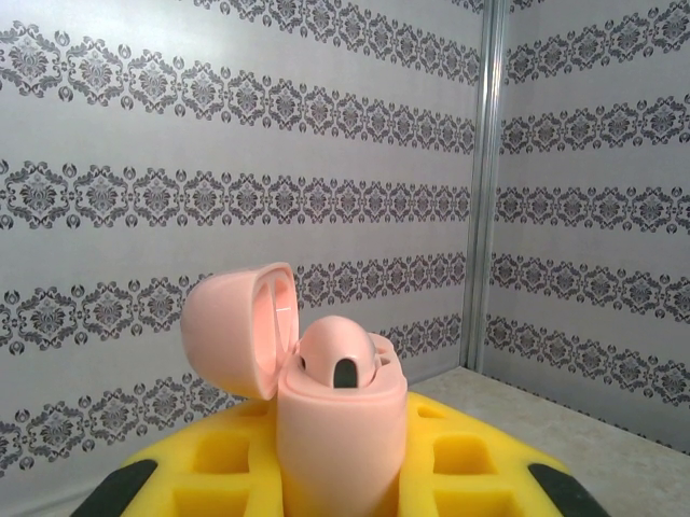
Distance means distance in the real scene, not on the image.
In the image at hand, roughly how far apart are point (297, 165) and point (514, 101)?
481 mm

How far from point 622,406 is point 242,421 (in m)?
0.83

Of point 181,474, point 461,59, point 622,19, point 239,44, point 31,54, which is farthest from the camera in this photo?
point 461,59

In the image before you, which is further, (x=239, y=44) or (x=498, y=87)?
(x=498, y=87)

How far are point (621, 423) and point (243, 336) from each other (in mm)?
852

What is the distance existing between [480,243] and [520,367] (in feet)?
0.86

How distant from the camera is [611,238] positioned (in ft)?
2.31

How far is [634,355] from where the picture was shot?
688 mm

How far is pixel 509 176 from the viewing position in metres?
0.84

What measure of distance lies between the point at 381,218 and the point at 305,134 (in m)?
0.20

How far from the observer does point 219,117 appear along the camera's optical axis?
1.803ft

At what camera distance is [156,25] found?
0.49 metres

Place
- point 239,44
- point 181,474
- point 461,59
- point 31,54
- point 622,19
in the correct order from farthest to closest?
1. point 461,59
2. point 622,19
3. point 239,44
4. point 31,54
5. point 181,474

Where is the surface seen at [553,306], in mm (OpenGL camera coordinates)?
(405, -83, -792)

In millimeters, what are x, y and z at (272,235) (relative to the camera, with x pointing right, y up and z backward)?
(-95, 39, -618)

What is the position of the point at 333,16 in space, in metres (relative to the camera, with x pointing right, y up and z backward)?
(-0.006, 0.369, -0.633)

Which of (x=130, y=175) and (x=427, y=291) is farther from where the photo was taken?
(x=427, y=291)

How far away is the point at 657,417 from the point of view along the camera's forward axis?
2.191 feet

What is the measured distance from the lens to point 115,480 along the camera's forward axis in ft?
0.19

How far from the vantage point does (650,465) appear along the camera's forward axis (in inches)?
21.97

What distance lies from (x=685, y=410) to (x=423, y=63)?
2.310 ft

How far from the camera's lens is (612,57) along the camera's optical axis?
68.2 cm

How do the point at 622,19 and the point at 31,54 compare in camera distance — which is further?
the point at 622,19
